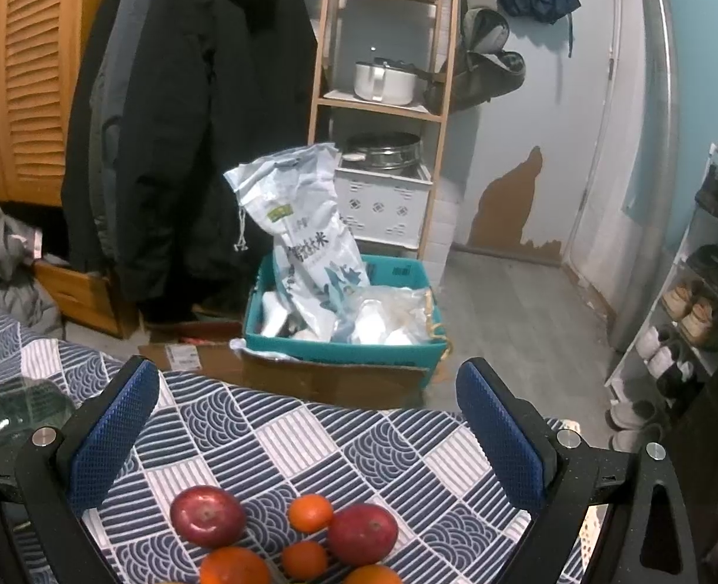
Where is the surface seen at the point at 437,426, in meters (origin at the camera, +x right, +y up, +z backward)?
(0.106, -0.175, -0.446)

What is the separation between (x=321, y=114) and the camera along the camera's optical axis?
0.816 metres

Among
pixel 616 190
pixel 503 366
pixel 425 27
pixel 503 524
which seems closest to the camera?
pixel 503 524

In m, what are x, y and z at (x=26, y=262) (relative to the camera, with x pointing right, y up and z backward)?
(-0.985, 0.062, -0.742)

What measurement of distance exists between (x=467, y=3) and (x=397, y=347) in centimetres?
76.4

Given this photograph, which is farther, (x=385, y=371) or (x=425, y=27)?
(x=425, y=27)

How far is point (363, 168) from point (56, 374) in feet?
2.506

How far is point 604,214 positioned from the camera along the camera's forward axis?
144.5 centimetres

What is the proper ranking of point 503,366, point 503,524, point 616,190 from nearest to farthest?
1. point 503,524
2. point 503,366
3. point 616,190

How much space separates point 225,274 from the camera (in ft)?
2.363

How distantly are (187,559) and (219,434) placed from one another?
0.548 feet

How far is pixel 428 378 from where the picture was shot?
2.226 feet

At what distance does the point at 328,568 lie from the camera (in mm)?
299

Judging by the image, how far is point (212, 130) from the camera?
0.567 metres

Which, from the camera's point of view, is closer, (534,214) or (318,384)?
(318,384)

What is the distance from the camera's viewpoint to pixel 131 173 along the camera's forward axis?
50.8cm

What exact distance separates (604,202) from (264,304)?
1639 millimetres

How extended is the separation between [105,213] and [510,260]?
1728 millimetres

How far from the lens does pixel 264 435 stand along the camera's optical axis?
0.409m

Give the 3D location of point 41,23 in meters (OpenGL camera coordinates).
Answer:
(-0.697, 0.599, -0.398)

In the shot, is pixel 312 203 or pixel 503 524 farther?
pixel 312 203

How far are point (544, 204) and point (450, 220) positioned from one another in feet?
2.552

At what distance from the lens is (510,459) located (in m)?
0.079
